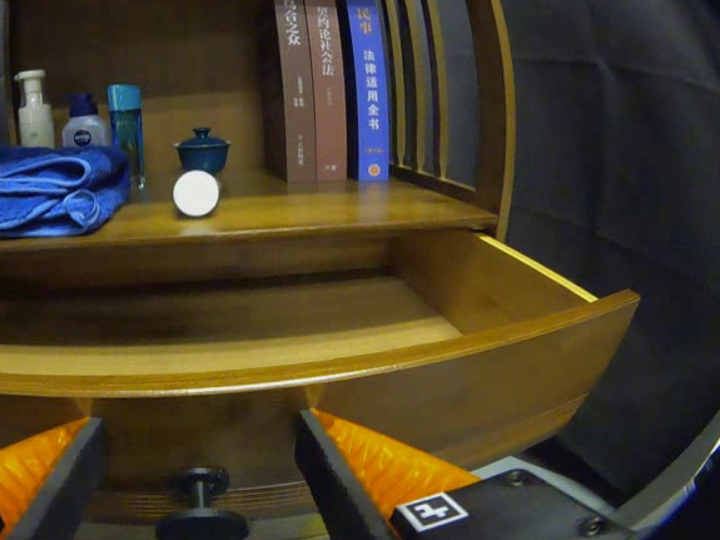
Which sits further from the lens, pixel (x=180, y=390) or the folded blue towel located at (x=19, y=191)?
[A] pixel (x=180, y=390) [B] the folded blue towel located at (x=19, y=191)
[B] the folded blue towel located at (x=19, y=191)
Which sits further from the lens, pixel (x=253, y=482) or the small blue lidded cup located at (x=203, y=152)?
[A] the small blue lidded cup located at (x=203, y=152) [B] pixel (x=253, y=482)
[A] the small blue lidded cup located at (x=203, y=152)
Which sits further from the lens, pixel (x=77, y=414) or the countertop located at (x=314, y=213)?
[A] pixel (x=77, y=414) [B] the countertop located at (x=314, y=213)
[B] the countertop located at (x=314, y=213)
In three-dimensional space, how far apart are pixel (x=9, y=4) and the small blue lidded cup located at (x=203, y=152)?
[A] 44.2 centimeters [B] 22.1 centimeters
[A] 44.2 centimeters
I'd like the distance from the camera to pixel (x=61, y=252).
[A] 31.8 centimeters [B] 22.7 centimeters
[B] 22.7 centimeters
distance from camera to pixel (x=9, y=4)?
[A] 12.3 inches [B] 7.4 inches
[A] 12.3 inches
